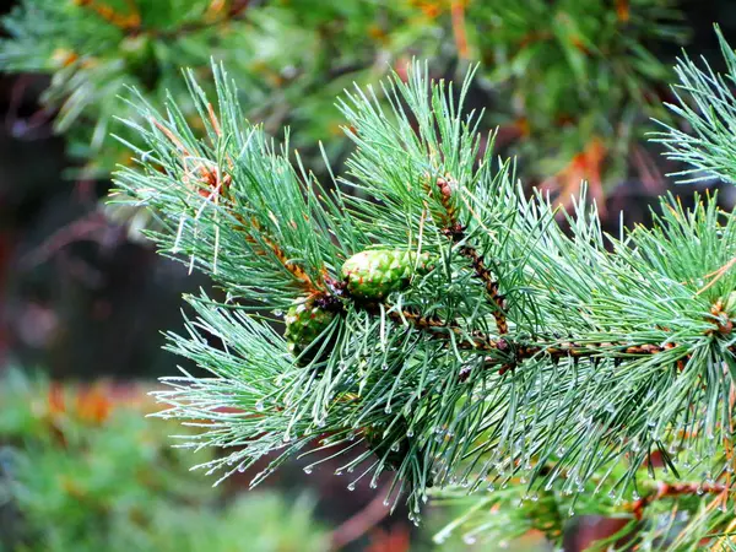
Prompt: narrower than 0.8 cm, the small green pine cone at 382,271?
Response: No.

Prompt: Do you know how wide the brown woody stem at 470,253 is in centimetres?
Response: 0.6 cm.

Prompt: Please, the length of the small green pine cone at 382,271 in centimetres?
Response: 3.5 cm.

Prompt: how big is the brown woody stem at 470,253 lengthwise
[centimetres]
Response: 7.0 cm.

